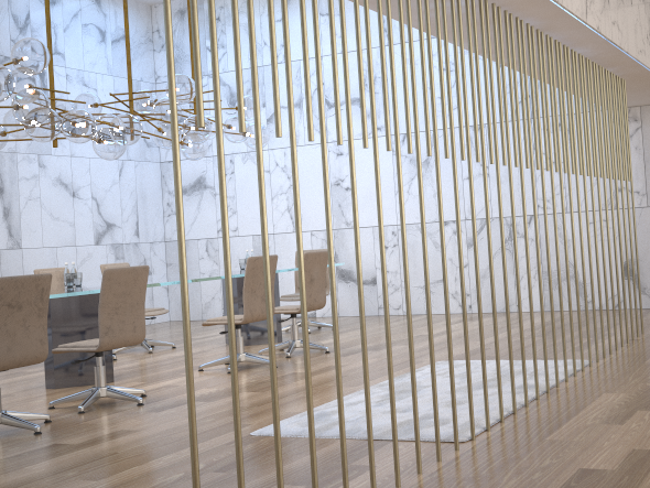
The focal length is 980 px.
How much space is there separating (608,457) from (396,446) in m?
1.04

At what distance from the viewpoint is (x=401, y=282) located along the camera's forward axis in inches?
532

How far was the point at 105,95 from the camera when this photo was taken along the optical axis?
1436 centimetres

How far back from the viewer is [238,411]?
3186 mm

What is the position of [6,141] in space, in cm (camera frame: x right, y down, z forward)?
(-270, -87, 833)

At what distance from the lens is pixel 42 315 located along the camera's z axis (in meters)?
6.38

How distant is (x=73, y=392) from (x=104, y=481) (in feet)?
11.0

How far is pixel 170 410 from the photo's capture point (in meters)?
6.74

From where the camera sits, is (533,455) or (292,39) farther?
(292,39)

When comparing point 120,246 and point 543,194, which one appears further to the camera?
point 120,246

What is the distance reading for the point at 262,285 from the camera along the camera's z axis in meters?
8.73

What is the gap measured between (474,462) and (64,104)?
19.6 feet

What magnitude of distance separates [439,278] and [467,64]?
114 inches

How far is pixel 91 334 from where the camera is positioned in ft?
27.4

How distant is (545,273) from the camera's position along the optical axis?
12.6 m

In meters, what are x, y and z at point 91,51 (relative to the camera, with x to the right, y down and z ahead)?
(-3.37, -2.80, 14.15)

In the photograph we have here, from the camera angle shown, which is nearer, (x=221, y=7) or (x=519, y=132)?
(x=519, y=132)

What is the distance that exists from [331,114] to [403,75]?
945 cm

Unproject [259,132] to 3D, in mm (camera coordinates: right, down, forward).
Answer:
(-228, -388, 3394)

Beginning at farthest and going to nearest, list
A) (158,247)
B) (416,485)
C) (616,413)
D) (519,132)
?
(158,247)
(519,132)
(616,413)
(416,485)

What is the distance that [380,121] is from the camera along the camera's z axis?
13.6 meters

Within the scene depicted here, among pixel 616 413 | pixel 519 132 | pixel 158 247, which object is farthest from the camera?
pixel 158 247

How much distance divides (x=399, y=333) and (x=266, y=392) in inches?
157
